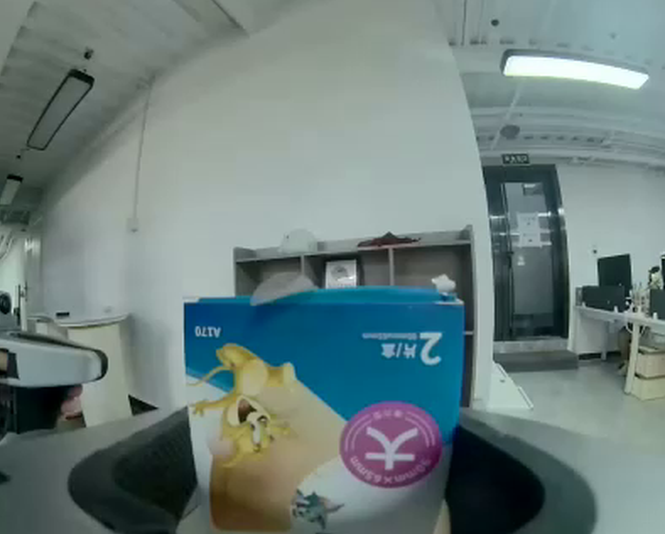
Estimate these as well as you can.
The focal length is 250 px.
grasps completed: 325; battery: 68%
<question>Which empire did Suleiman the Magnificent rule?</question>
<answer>The Ottoman Empire</answer>
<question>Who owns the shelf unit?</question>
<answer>The photo can't tell me who owns the shelf unit.</answer>
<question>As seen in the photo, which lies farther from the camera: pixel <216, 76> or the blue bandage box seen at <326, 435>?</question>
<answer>pixel <216, 76></answer>
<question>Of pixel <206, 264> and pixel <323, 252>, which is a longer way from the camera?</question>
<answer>pixel <206, 264></answer>
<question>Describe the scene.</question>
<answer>An upside-down blue box with a cartoon mouse on it is close to the camera, in front of a grey shelf unit against a white wall. On the right there is a dark-framed door and a desk with monitors, and long light fixtures hang from the ceiling.</answer>
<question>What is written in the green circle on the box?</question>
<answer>The circle on the box is purple rather than green, and it has a large white symbol like a yen sign in it.</answer>
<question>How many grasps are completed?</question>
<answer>325 grasps have been completed.</answer>
